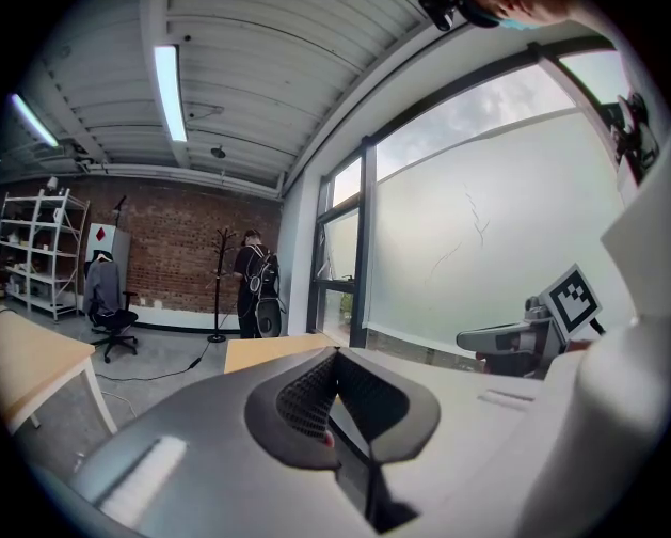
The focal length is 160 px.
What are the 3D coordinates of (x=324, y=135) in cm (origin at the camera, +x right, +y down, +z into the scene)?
(-12.0, -151.2, 149.8)

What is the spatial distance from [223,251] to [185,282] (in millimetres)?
893

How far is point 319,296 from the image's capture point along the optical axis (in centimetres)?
211.0

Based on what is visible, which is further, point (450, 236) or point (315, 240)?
point (315, 240)

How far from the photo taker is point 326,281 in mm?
1801

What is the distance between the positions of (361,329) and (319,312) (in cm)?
95.1

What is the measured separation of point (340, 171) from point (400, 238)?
4.633 ft

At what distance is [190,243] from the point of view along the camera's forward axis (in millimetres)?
2123

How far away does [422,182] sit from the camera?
38.03 inches

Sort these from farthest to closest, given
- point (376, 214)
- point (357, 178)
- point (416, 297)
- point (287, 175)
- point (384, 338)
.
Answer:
point (287, 175) → point (357, 178) → point (376, 214) → point (384, 338) → point (416, 297)

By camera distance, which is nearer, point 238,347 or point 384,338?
point 238,347

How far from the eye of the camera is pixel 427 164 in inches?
36.83

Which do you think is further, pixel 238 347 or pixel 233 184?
pixel 233 184

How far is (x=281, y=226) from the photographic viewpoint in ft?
9.431

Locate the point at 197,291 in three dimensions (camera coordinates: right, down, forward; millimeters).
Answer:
(-2300, 389, 2197)

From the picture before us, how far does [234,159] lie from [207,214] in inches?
40.44

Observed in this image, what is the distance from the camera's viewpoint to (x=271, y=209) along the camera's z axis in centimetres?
286.9

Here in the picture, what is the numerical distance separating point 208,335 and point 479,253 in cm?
347.5

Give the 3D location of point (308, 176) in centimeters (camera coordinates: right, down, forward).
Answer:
(-37.4, -129.8, 205.6)

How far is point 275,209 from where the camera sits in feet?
9.580

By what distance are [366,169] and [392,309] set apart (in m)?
1.239

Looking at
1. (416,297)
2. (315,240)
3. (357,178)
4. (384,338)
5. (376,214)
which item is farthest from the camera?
(315,240)

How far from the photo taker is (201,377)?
4.053 feet
